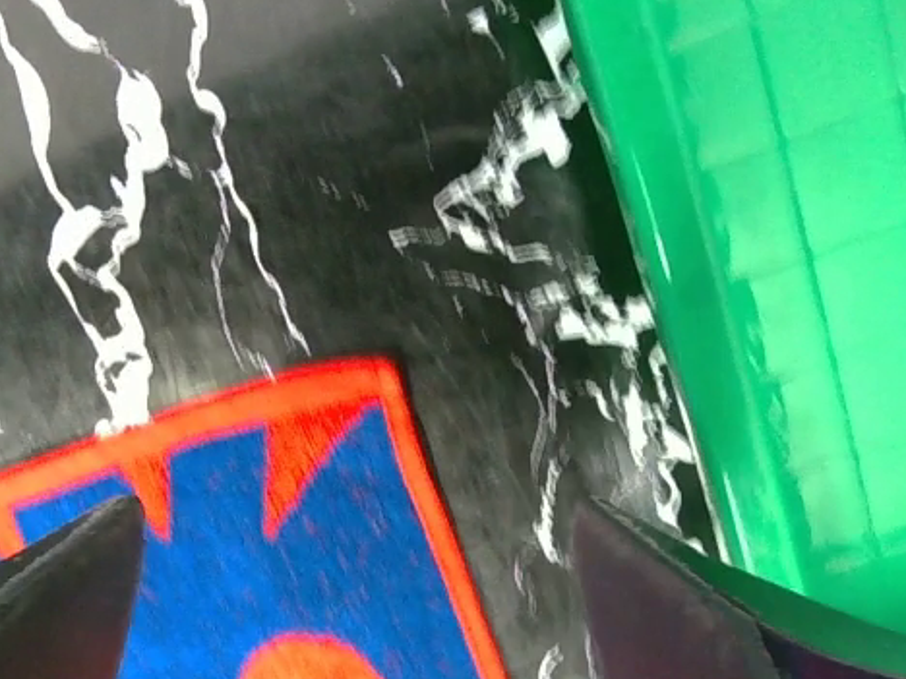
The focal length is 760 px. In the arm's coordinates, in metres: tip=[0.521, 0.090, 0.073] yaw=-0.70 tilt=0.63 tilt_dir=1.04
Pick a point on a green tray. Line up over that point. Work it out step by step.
Green tray: at (785, 89)
Where the gripper would land: (384, 437)
Offset right in the picture ≈ 0.092 m
Offset up in the picture ≈ 0.085 m
Picture right, in the arm's axes = (cos(yaw), sin(yaw)) = (cos(-0.70), sin(-0.70)) = (0.765, -0.644)
Picture up, in the arm's axes = (-sin(yaw), cos(yaw)) = (0.644, 0.765)
Move = offset right * picture right + offset up * picture up = 0.092 * (0.765, -0.644) + 0.085 * (0.644, 0.765) = (0.125, 0.006) m
Target = tip + move = (0.521, 0.090) + (0.125, 0.006) = (0.646, 0.096) m
Length of the move = sqrt(0.125^2 + 0.006^2) = 0.125 m
Lined up already (within 0.02 m)? 0.125 >= 0.02, so no
